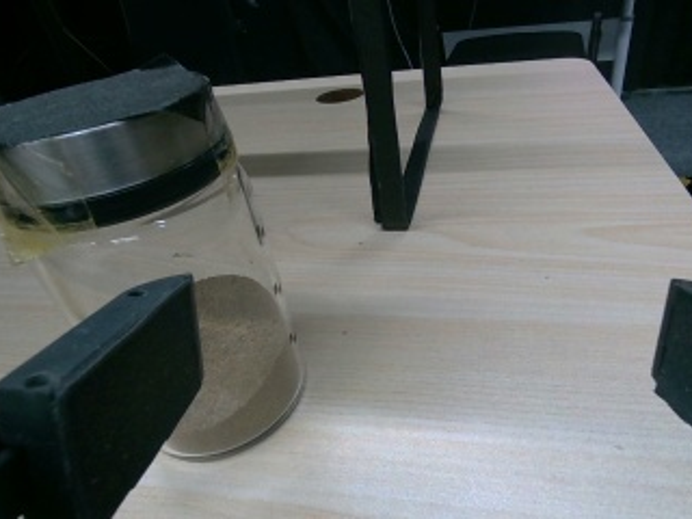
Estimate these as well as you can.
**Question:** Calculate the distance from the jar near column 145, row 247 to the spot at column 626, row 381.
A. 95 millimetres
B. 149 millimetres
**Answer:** B. 149 millimetres

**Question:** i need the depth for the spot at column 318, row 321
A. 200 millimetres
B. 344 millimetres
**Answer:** A. 200 millimetres

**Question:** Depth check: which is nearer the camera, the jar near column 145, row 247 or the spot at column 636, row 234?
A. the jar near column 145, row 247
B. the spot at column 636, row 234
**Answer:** A. the jar near column 145, row 247

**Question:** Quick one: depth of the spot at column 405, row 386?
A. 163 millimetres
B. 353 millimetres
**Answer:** A. 163 millimetres

